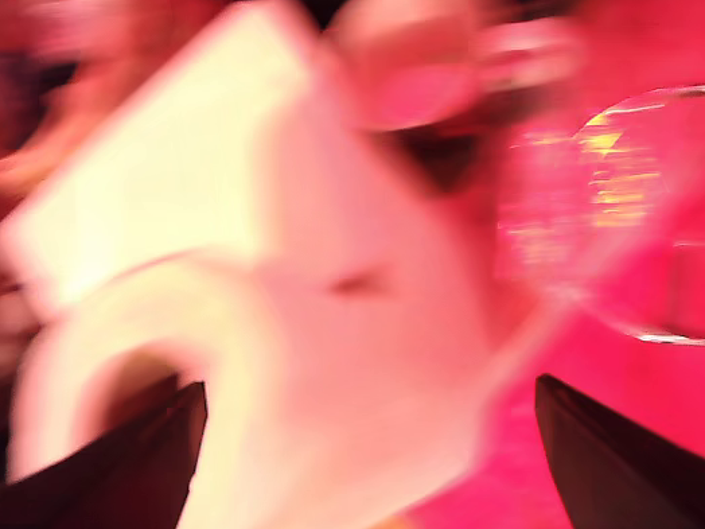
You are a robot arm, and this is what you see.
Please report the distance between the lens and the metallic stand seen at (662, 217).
12.8 inches
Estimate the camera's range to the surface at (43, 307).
15.2 inches
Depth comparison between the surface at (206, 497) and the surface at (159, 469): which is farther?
The surface at (206, 497)
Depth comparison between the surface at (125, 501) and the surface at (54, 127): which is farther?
The surface at (54, 127)
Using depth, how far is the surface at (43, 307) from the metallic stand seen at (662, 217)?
14.5 inches
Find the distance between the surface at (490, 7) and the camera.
11.7 inches
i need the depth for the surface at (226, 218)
13.4 inches
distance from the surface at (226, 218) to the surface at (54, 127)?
4.3 inches
